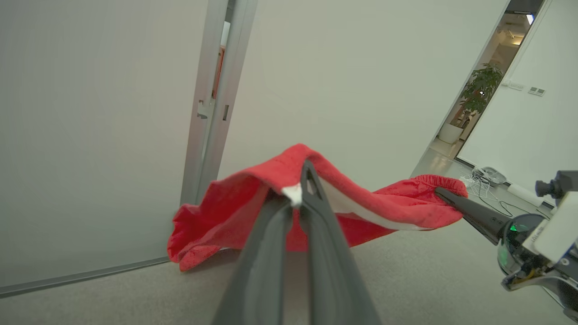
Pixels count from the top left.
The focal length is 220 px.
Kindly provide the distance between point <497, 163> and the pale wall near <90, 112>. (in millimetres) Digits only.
4188
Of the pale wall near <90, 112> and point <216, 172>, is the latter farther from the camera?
Yep
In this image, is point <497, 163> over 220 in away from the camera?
Nope
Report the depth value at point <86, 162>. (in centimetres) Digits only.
38.1
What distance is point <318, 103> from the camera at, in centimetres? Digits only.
58.9
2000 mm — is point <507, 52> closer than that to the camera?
Nope
